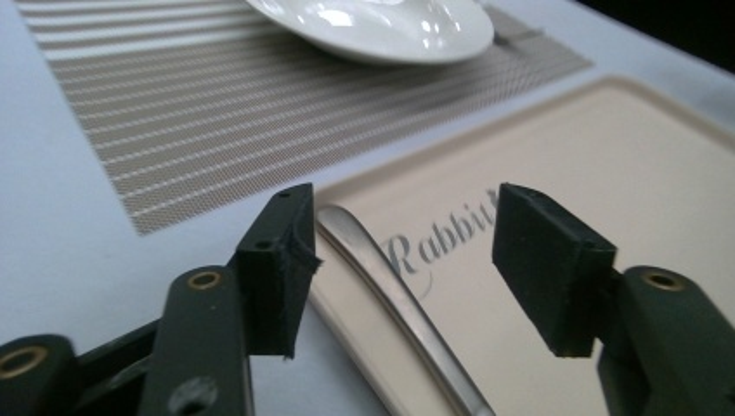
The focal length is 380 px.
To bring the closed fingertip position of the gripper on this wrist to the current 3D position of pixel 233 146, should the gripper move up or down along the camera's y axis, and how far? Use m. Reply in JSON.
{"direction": "up", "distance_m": 0.036}

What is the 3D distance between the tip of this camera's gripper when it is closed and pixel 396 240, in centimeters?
7.3

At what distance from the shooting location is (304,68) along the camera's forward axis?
278 mm

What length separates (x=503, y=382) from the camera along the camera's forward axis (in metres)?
0.15

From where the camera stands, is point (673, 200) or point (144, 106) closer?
point (144, 106)

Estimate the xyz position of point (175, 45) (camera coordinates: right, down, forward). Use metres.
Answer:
(-0.135, -0.114, 0.263)

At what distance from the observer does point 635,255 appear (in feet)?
0.70

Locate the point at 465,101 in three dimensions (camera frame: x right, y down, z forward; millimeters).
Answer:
(77, -84, 294)

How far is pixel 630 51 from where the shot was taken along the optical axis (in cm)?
45.4

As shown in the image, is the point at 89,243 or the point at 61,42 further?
the point at 61,42

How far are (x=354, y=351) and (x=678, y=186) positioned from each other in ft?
0.90

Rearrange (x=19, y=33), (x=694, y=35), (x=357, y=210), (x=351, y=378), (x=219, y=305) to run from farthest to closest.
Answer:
1. (x=694, y=35)
2. (x=19, y=33)
3. (x=357, y=210)
4. (x=351, y=378)
5. (x=219, y=305)

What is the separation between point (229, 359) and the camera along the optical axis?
4.9cm

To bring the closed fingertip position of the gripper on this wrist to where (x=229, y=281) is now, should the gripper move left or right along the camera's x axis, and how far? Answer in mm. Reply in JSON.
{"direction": "left", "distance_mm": 34}

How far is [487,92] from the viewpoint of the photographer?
1.018ft

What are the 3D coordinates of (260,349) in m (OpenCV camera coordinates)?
(-0.021, 0.028, 0.076)

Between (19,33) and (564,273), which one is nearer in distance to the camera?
(564,273)

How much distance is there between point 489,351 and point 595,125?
23.8cm

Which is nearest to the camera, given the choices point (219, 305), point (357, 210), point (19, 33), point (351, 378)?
point (219, 305)

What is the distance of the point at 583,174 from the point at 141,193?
0.27 m

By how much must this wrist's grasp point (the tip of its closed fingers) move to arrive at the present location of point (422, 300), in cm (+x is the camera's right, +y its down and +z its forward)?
(1.4, 3.8, 5.2)

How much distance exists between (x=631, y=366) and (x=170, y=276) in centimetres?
15.3

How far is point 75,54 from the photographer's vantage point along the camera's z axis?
23.4 cm

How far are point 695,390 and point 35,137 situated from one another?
252mm

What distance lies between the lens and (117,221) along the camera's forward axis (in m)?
0.16

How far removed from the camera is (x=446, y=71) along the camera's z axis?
1.050 ft

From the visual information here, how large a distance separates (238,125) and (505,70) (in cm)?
25.3
